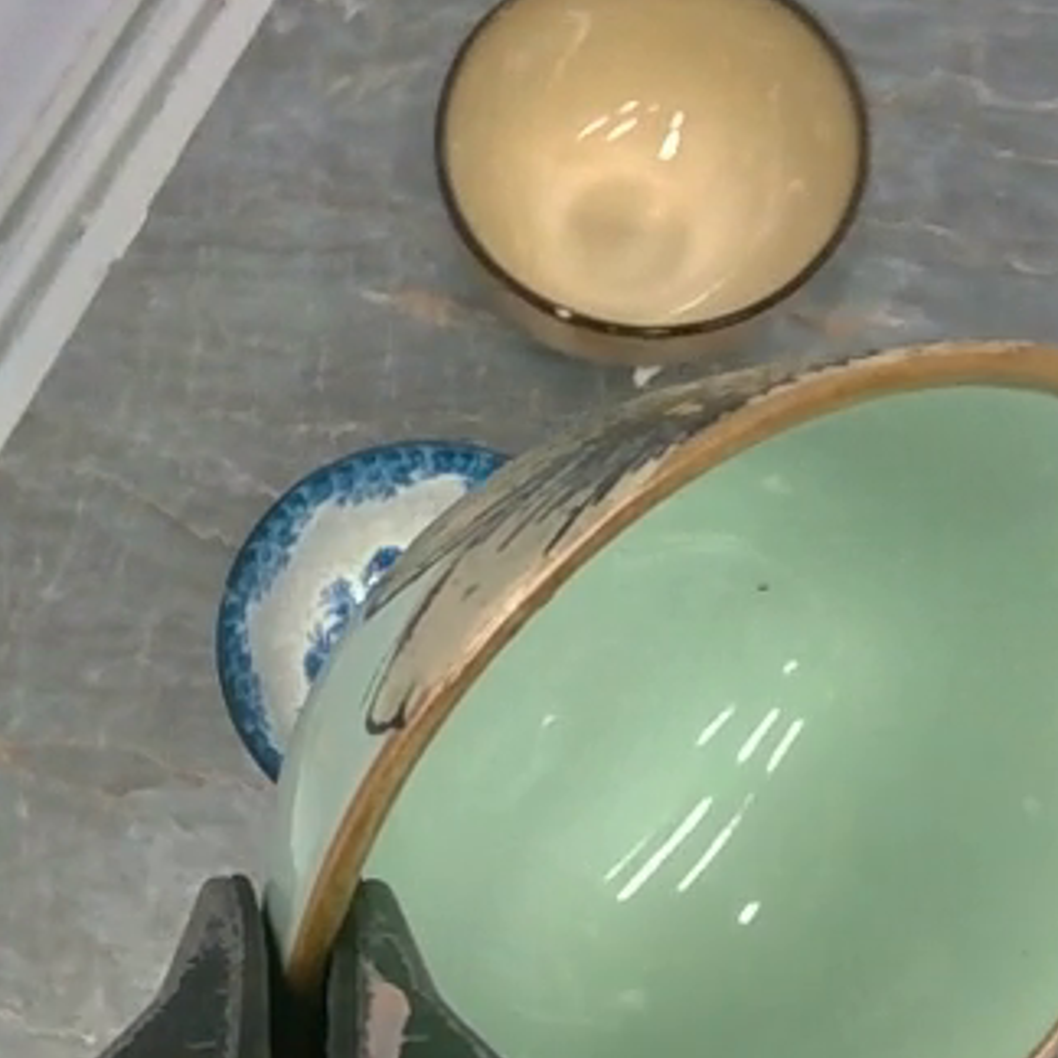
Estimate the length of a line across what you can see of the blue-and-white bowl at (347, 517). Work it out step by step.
True size ≈ 9.6 cm
Edges: (226, 703), (415, 442)
Size in the image = √((415 − 226)² + (703 − 442)²) = 322 px
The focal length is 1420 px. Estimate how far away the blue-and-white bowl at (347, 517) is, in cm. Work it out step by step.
Depth = focal length × true size / size in the image = 1420 × 9.6 / 322 = 42.3 cm
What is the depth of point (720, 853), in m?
0.19
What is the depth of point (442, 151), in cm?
42.4
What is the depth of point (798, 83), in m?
0.43
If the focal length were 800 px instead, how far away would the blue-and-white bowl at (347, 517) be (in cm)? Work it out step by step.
Depth = focal length × true size / size in the image = 800 × 9.6 / 322 = 23.9 cm
